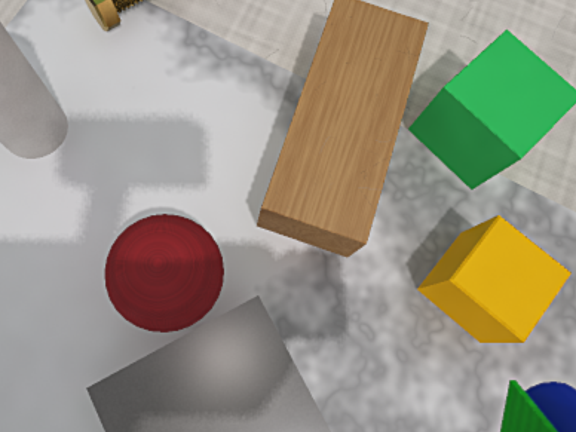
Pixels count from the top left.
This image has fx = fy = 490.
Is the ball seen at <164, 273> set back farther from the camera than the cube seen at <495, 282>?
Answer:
no
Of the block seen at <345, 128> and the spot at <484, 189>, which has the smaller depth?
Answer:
block seen at <345, 128>
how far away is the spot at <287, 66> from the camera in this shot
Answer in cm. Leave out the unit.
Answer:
23.1
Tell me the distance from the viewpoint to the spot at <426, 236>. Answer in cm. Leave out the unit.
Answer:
21.6
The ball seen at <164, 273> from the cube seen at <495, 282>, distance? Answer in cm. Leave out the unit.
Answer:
11.6
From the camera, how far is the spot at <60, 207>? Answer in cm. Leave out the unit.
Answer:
19.9
